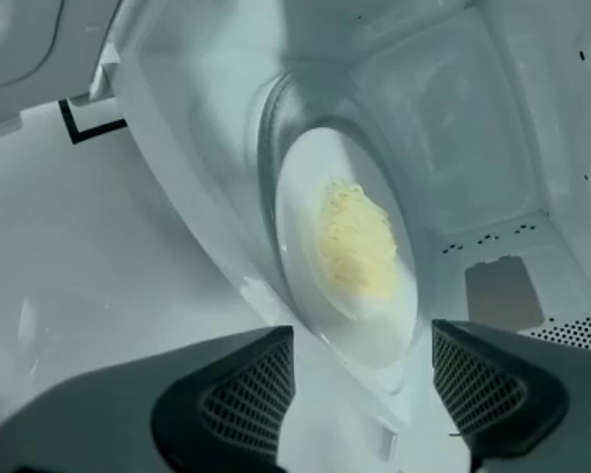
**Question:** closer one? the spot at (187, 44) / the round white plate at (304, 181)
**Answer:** the spot at (187, 44)

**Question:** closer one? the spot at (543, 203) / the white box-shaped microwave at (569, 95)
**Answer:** the white box-shaped microwave at (569, 95)

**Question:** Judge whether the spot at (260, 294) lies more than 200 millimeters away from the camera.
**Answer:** no

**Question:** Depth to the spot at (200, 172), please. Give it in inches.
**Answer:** approximately 3.7 inches

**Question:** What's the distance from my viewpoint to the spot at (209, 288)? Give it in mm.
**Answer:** approximately 134 millimeters

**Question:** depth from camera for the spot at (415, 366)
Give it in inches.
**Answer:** approximately 6.6 inches

